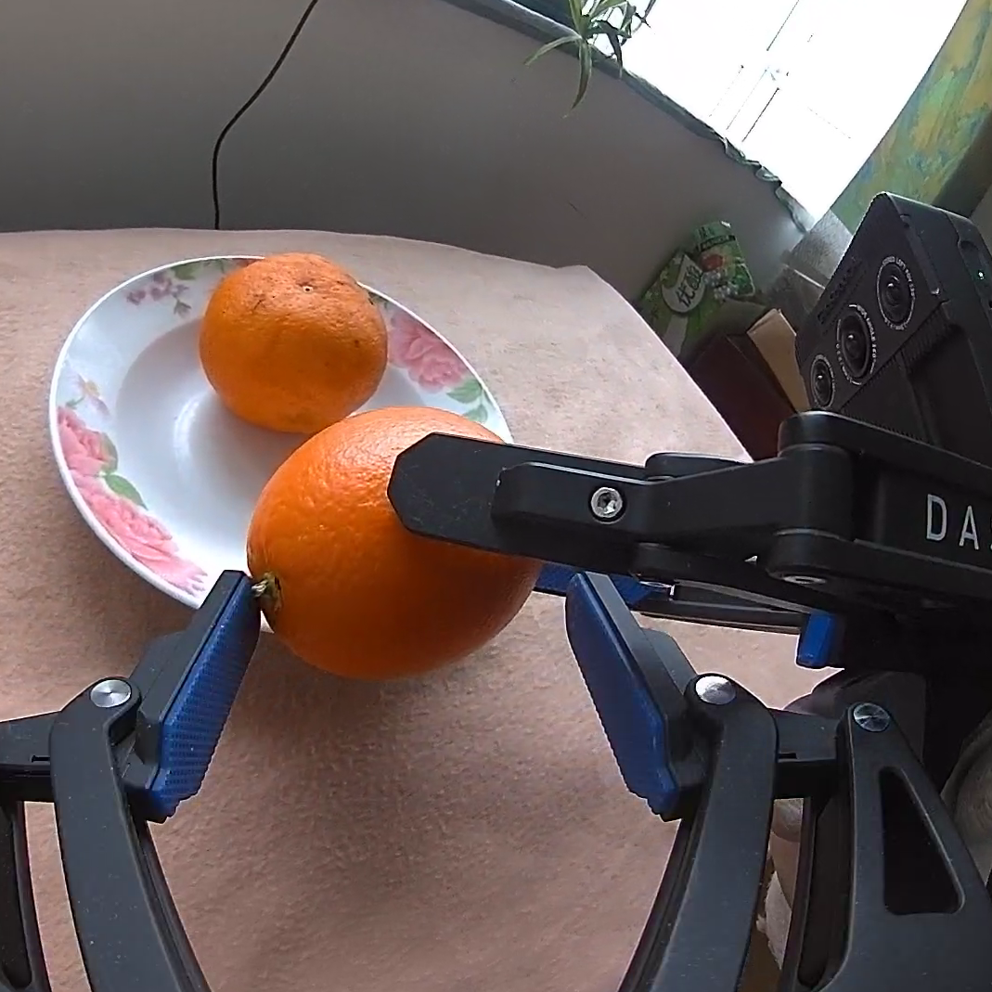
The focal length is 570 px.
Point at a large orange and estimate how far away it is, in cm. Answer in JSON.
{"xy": [366, 598], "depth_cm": 10.2}
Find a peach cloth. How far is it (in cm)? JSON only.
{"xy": [437, 844], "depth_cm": 14.0}
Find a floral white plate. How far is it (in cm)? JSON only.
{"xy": [159, 468], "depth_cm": 18.5}
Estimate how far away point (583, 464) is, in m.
0.087
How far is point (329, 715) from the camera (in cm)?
15.8
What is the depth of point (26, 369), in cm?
19.0
